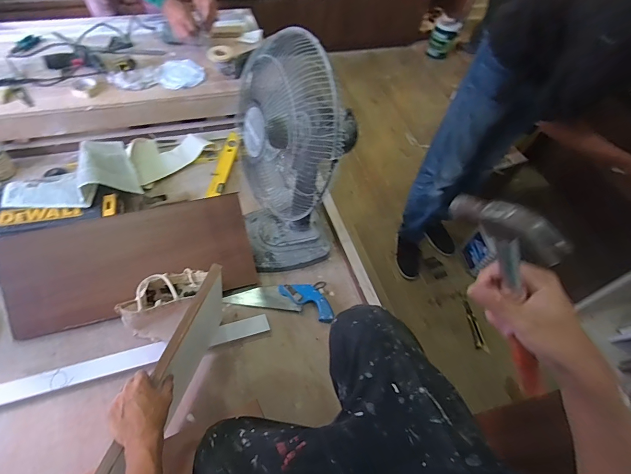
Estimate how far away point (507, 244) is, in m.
0.386
